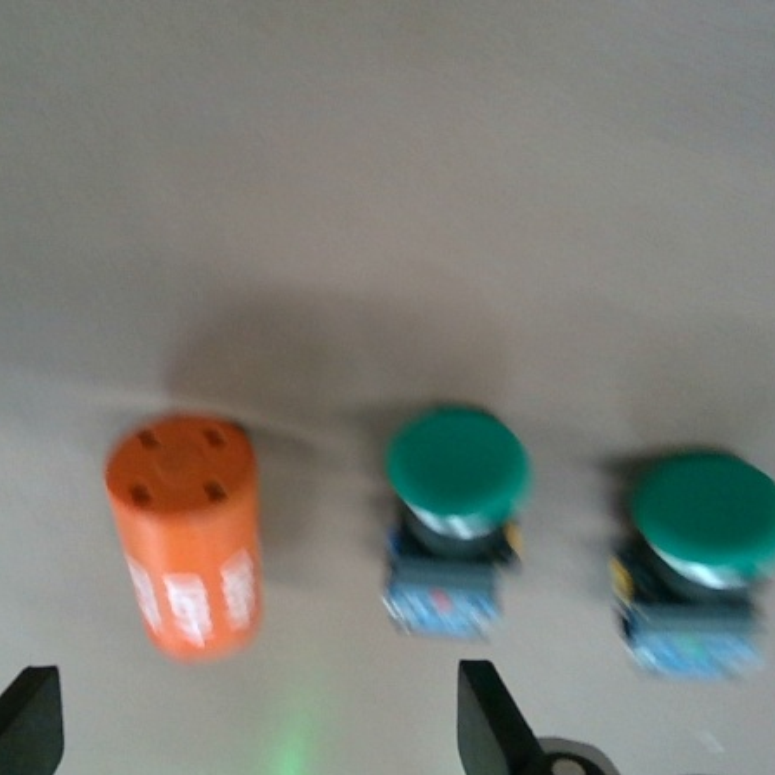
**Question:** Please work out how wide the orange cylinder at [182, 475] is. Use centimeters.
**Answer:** It measures about 4.1 cm.

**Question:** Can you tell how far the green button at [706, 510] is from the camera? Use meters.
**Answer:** 0.181 m.

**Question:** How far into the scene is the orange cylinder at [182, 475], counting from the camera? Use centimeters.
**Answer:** The depth is 19.8 cm.

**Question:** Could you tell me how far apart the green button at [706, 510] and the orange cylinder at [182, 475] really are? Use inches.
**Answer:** Close to 5.8 in.

